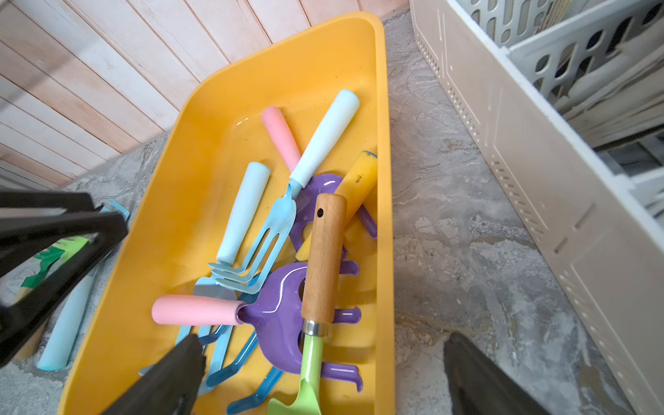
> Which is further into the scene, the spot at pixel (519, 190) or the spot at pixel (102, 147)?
The spot at pixel (102, 147)
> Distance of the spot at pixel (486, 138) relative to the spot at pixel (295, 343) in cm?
19.3 centimeters
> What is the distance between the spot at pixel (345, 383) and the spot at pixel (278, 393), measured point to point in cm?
5.4 centimeters
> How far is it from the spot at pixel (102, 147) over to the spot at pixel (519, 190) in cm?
76.8 centimeters
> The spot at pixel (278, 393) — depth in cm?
20.2 centimeters
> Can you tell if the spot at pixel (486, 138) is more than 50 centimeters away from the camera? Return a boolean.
False
